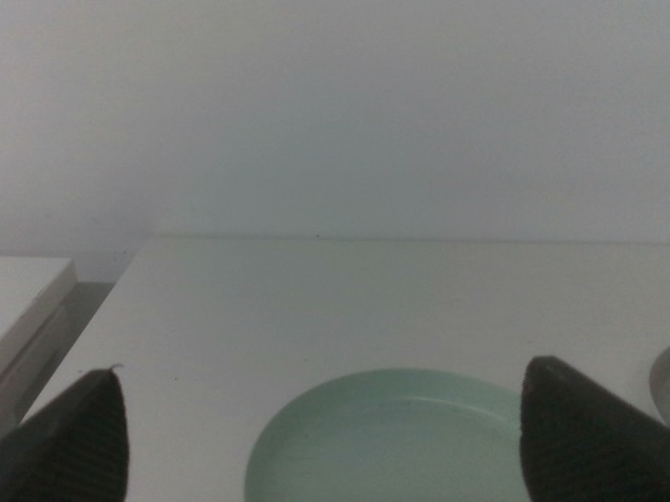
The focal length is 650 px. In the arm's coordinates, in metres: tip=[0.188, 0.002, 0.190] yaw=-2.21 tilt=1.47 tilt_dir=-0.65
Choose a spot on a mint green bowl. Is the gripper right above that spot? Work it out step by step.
Mint green bowl: at (396, 435)
Spot straight below the gripper: below the image
Gap right in the image: about 0.058 m
Gap up in the image: about 0.202 m
Image right, in the arm's axes = (cos(yaw), sin(yaw)) = (cos(-2.21), sin(-2.21)) = (-0.597, -0.803)
Image up, in the arm's axes = (-sin(yaw), cos(yaw)) = (0.803, -0.597)
Move = gap right * image right + gap up * image up = 0.058 * (-0.597, -0.803) + 0.202 * (0.803, -0.597) = (0.128, -0.167) m
Target = tip + move = (0.188, 0.002) + (0.128, -0.167) = (0.316, -0.165) m
Length of the move = sqrt(0.128^2 + (-0.167)^2) = 0.210 m
Lined up (within 0.02 m)? 0.210 >= 0.02, so no
